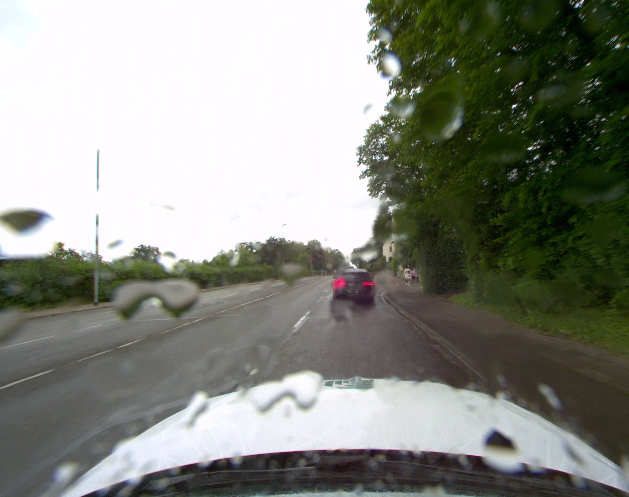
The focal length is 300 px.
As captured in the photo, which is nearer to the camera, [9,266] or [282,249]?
[9,266]

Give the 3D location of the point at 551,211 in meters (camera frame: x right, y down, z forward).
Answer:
(4.58, -0.70, 5.46)

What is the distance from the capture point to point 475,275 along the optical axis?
29.2ft

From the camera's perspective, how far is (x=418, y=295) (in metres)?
14.0

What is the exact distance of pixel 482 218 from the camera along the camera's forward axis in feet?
29.5

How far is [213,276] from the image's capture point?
119ft

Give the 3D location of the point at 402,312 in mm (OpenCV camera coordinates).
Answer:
(2998, 2122, 9858)

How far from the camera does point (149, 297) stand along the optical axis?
2453 centimetres

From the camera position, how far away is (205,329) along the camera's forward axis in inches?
329

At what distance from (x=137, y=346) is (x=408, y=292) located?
41.8 ft

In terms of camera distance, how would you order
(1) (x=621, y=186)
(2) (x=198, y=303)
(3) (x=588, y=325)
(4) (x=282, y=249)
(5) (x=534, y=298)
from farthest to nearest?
(4) (x=282, y=249), (2) (x=198, y=303), (5) (x=534, y=298), (3) (x=588, y=325), (1) (x=621, y=186)

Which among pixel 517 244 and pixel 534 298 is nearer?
pixel 534 298

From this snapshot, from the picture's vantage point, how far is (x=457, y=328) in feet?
21.5

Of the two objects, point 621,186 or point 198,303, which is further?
point 198,303

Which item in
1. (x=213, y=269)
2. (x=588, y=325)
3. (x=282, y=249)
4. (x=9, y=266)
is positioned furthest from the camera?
(x=282, y=249)

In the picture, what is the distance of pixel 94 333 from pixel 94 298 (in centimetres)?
1553

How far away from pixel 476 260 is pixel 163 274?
2483 cm

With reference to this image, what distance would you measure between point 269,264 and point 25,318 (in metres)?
42.3

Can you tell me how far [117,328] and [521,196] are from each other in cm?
1107

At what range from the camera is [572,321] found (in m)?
4.93

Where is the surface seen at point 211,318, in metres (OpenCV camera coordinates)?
(-3.28, 2.27, 10.18)

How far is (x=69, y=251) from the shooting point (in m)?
75.1

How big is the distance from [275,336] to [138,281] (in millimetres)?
20769
